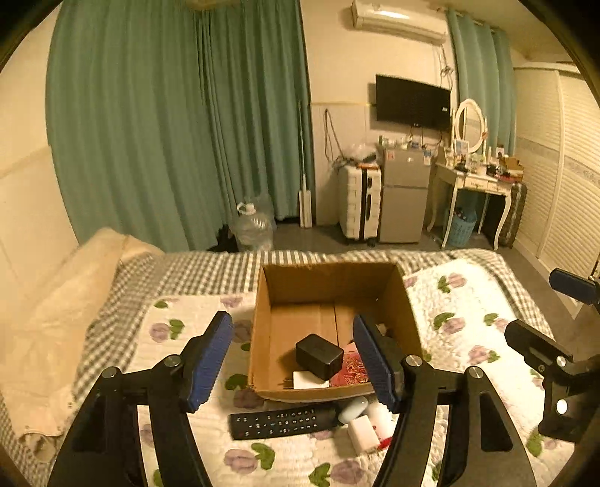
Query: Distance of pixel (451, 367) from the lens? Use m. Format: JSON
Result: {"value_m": 0.27}
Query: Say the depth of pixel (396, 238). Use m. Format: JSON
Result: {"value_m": 1.81}
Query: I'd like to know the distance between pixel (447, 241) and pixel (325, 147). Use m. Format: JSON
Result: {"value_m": 1.38}
